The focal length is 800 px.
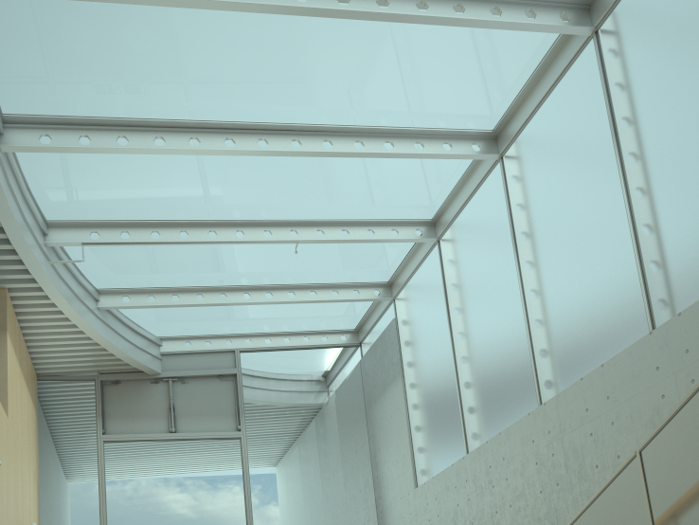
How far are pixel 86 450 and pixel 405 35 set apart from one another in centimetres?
710

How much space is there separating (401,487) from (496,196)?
428 centimetres

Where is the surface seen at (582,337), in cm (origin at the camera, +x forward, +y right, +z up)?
(666, 192, -61)

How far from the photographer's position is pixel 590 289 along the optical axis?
21.7ft

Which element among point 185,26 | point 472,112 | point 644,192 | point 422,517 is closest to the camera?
point 644,192

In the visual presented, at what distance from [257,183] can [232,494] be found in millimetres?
4805

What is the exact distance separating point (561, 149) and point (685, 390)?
2.67 metres

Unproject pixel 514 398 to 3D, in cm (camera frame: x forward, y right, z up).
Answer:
(771, 160, -129)

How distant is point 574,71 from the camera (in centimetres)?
718

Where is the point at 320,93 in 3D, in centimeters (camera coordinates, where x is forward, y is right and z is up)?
(746, -24, 137)

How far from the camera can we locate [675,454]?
3.07 meters

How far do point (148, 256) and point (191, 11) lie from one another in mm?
3812

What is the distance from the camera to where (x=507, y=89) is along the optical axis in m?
7.83

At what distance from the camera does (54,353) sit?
1058 cm

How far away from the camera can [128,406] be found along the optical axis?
11.4m

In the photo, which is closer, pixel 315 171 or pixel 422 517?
pixel 315 171

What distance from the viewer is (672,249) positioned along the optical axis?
18.7 feet

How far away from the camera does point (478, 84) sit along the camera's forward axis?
25.3 feet

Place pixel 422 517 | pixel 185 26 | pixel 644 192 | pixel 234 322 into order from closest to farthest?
1. pixel 644 192
2. pixel 185 26
3. pixel 422 517
4. pixel 234 322

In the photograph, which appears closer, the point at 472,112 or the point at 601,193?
the point at 601,193

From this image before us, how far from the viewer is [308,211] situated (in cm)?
925

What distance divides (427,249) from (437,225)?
1.22 feet

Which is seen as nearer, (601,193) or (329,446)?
(601,193)
